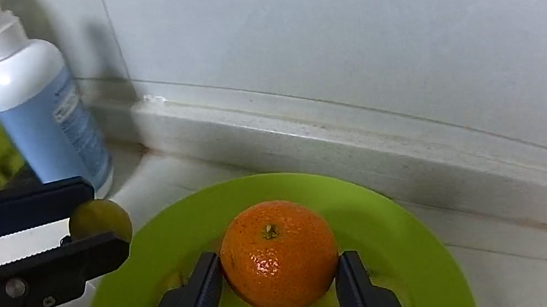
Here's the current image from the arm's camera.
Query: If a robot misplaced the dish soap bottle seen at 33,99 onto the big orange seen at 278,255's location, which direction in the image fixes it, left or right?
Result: Left.
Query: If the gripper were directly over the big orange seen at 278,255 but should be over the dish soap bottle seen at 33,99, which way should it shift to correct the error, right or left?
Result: Left.
